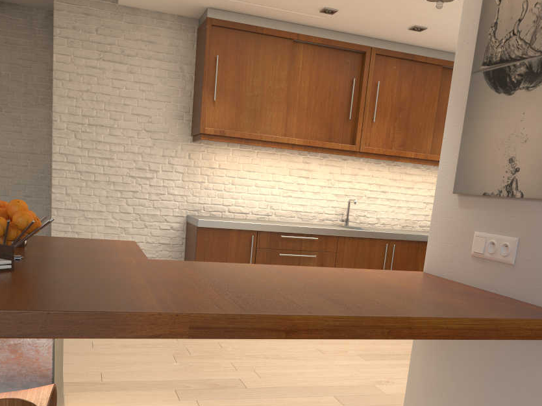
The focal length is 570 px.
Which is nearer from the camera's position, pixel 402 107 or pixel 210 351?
pixel 210 351

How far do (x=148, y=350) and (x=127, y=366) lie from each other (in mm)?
413

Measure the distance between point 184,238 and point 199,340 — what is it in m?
1.69

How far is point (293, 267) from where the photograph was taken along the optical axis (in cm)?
258

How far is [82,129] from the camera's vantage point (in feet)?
18.4

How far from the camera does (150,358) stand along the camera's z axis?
3884 mm

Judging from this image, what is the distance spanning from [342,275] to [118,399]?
61.6 inches

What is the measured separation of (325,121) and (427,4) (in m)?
1.47

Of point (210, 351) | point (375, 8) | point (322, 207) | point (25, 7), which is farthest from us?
point (25, 7)

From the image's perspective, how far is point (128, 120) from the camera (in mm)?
5749

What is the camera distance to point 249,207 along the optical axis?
618cm

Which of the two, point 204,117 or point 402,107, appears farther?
point 402,107

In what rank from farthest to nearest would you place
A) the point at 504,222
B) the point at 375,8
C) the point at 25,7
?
the point at 25,7
the point at 375,8
the point at 504,222

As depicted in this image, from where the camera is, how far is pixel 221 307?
1587 mm

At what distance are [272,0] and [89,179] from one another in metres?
2.36

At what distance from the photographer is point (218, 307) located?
159cm

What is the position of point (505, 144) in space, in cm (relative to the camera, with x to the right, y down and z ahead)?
(95, -23, 239)

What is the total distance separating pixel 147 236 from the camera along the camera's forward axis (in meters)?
5.85

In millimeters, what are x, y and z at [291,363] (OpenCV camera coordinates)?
(151, 1183, 4075)

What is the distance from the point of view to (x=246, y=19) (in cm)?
564

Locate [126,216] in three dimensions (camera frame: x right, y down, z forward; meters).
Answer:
(-1.47, 0.14, 5.78)

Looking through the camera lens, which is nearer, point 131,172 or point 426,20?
point 426,20

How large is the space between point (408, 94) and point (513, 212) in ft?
13.4
